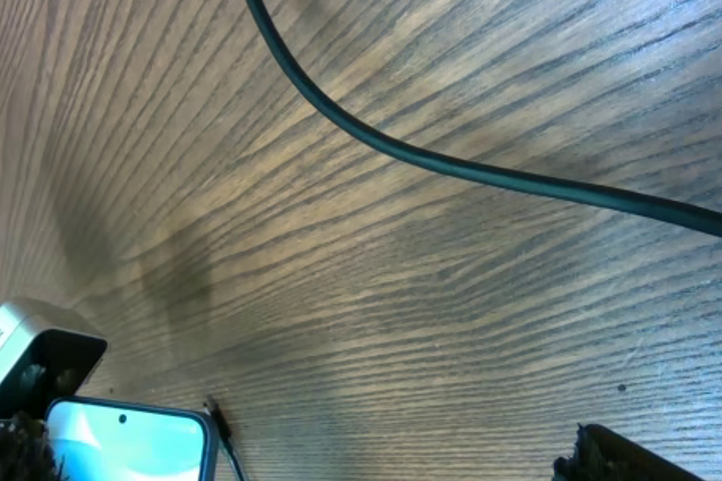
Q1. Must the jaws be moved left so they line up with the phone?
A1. Yes.

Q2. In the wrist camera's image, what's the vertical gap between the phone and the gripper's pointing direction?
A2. Down 2.8 inches.

